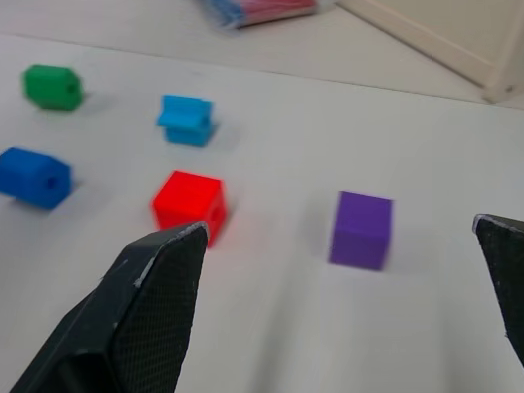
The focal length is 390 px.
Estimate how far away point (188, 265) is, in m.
0.089
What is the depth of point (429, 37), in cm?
38.0
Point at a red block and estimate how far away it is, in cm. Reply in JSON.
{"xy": [189, 197], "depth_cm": 19.8}
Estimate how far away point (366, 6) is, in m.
0.443
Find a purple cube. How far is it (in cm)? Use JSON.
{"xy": [365, 217], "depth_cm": 19.2}
